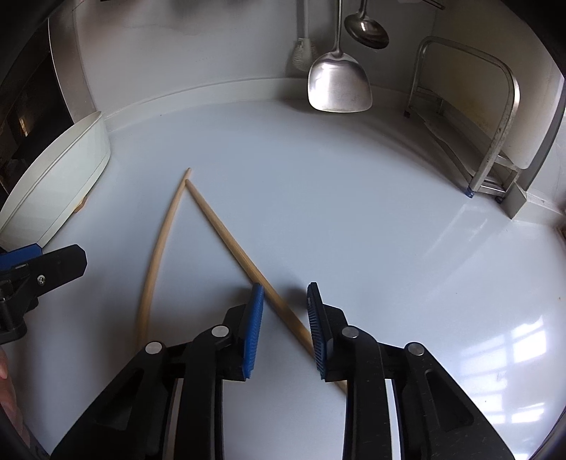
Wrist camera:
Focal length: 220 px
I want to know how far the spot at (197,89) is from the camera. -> 0.302 metres
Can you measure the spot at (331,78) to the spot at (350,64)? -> 0.039 metres
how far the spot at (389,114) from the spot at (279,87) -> 0.193 metres
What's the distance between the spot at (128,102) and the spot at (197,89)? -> 0.174 metres
